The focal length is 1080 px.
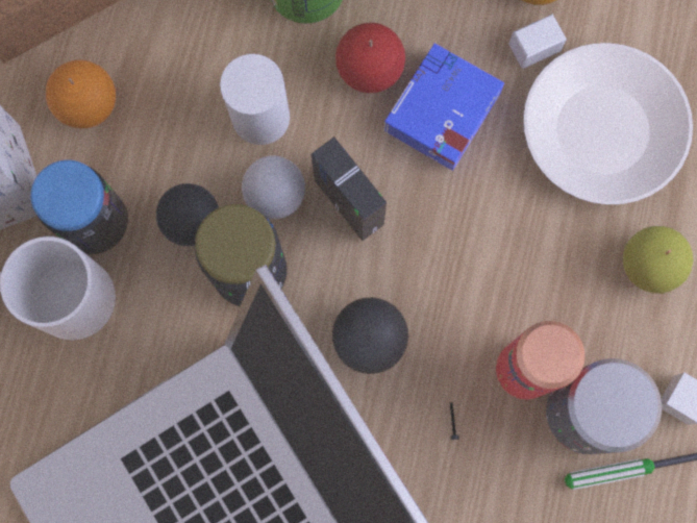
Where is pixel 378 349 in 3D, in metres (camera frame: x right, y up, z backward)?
(0.025, -0.074, -0.910)

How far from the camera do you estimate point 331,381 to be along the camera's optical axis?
29.81 inches

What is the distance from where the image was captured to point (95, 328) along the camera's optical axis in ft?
3.167

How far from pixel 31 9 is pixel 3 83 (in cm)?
9.0

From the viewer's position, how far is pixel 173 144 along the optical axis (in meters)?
1.011

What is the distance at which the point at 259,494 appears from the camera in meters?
0.937

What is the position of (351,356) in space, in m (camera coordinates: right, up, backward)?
(0.003, -0.081, -0.918)

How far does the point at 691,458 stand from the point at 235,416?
1.309 feet

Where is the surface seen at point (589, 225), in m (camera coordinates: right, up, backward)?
(0.221, 0.033, -0.994)

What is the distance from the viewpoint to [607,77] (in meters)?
1.013

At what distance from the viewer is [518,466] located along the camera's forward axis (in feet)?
3.125

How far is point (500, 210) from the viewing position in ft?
3.270

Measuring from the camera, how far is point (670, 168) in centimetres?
98.1

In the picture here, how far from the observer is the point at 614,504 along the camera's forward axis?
3.103ft

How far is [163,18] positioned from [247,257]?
1.000 feet

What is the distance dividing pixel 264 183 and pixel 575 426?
1.096 feet
